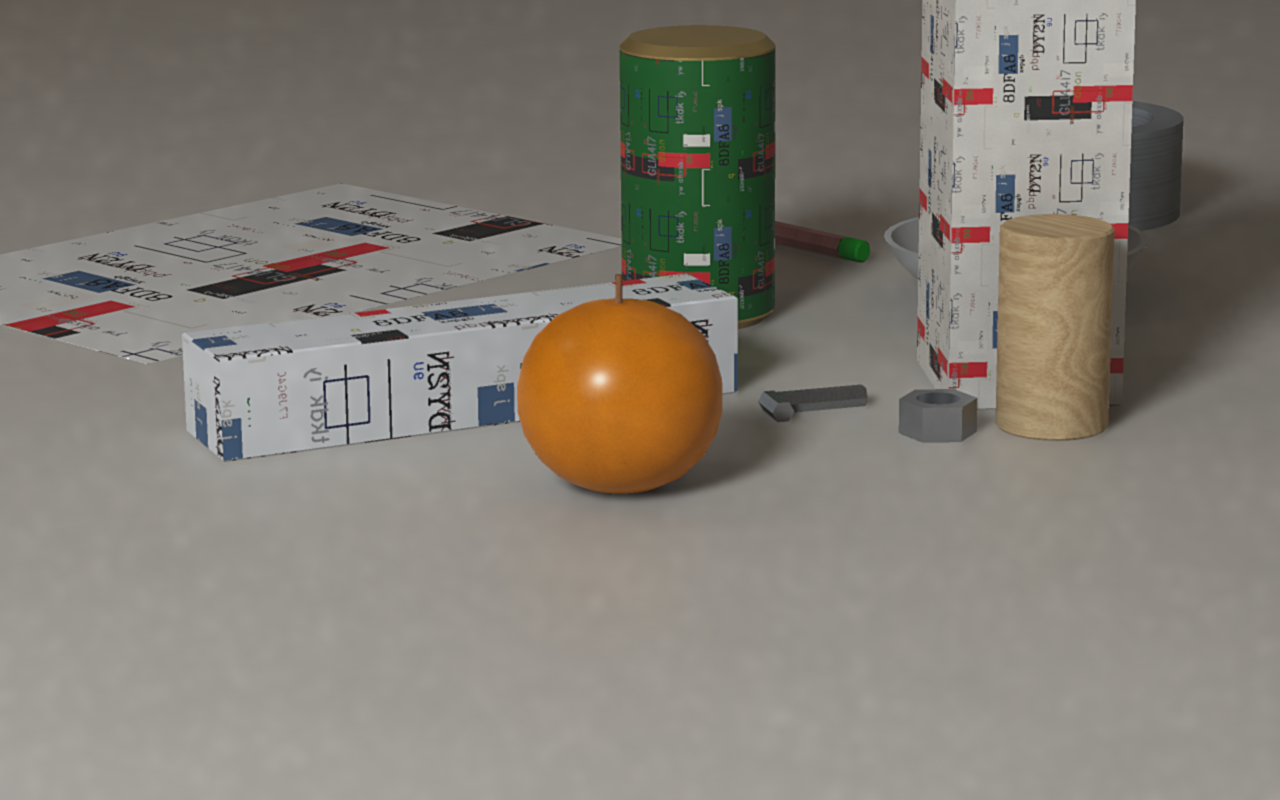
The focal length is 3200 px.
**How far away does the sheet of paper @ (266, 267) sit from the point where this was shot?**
1.48 m

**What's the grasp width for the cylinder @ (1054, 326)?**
0.04 m

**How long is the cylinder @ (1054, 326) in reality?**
0.08 m

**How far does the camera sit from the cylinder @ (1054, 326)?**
1.18 m

